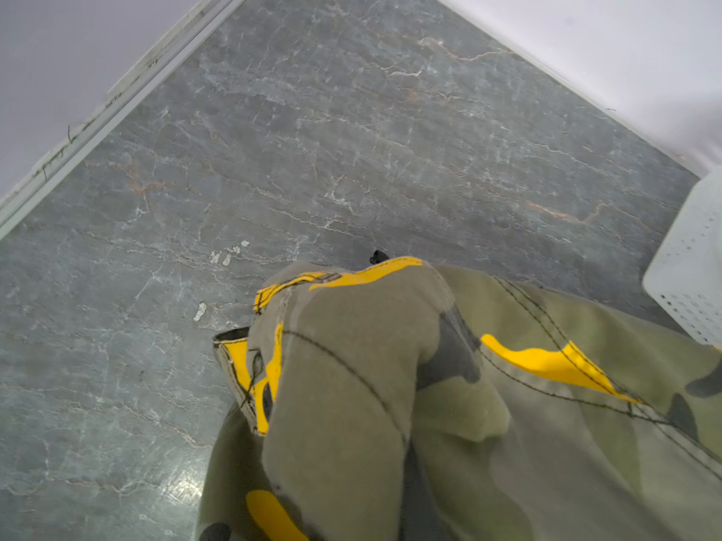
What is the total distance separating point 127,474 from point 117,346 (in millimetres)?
92

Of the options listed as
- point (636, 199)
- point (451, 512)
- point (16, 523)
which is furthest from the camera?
point (636, 199)

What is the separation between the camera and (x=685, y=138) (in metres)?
0.404

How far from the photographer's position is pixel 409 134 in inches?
13.84

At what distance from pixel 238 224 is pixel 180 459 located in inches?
7.48

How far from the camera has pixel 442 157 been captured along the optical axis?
35.1cm

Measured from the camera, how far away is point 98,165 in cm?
29.3

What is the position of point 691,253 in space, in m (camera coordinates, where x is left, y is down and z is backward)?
(-0.326, -0.016, -0.284)

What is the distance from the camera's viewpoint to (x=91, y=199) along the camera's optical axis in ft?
0.937

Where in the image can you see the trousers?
(406,399)

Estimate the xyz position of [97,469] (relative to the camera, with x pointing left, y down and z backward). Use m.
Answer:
(0.198, 0.140, -0.241)

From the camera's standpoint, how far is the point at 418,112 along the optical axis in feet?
1.185

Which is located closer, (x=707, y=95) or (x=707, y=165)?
(x=707, y=95)

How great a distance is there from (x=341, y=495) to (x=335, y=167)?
0.301 meters

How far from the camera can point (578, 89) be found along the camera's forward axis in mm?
411

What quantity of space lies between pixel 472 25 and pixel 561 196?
253 millimetres

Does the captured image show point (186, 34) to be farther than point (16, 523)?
Yes

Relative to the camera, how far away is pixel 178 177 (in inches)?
11.85
